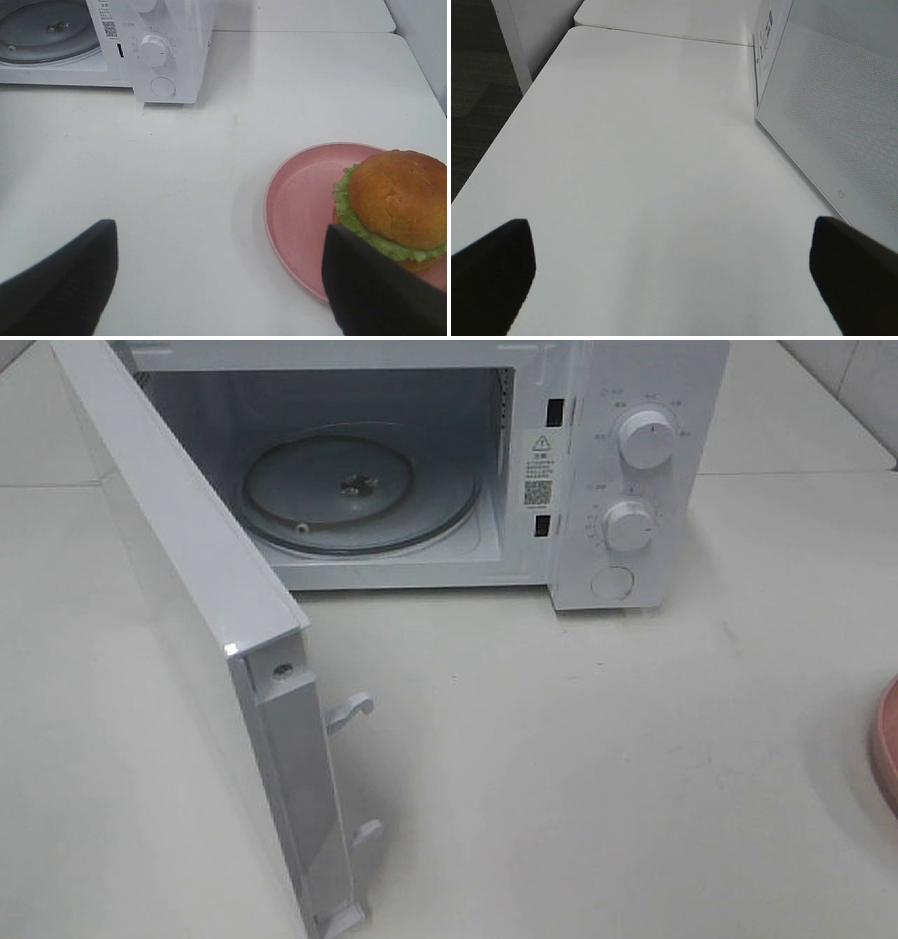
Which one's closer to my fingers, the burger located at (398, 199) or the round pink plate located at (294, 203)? the burger
